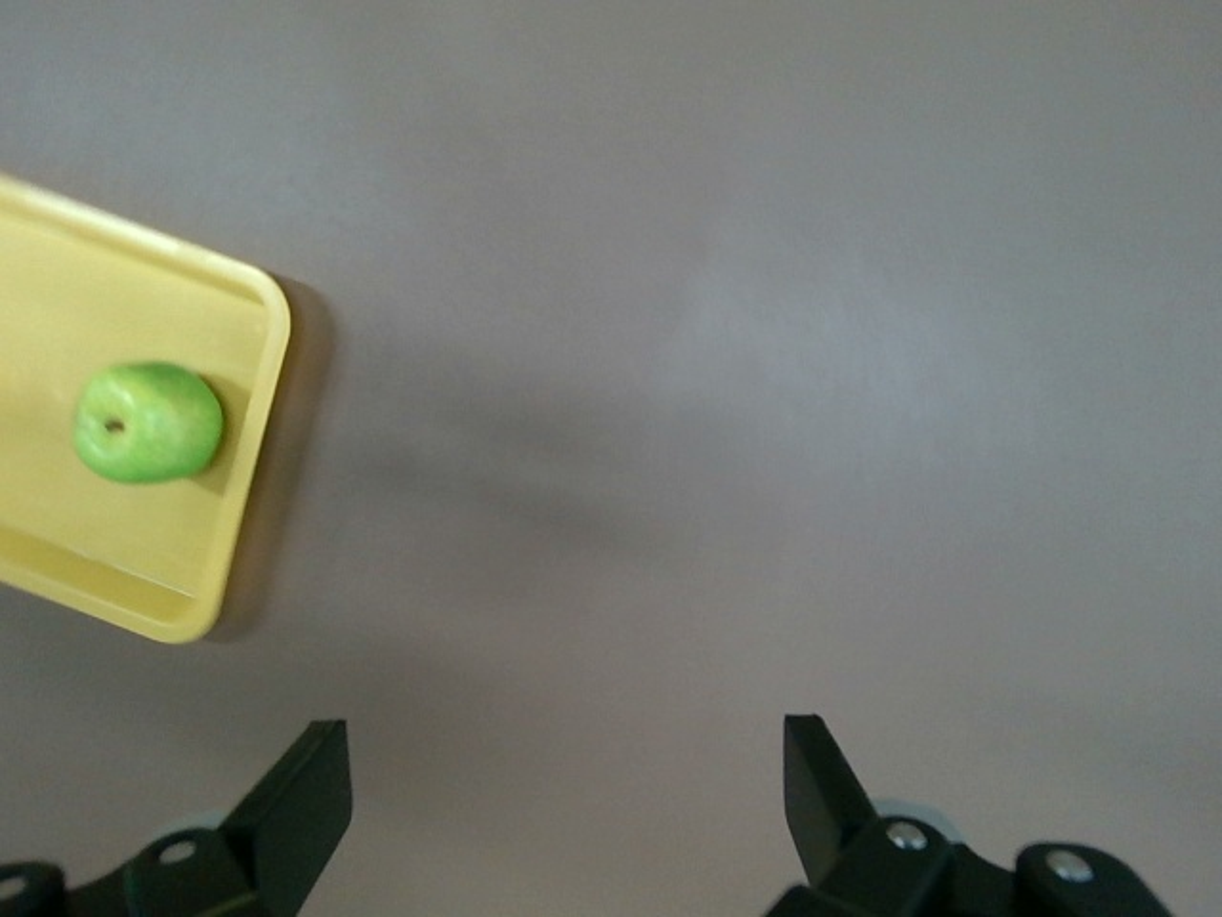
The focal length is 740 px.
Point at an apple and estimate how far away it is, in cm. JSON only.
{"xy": [149, 421], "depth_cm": 43.9}
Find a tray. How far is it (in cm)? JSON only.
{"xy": [77, 304], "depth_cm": 50.6}
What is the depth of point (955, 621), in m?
0.469
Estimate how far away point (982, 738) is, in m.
0.477
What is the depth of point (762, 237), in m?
0.454
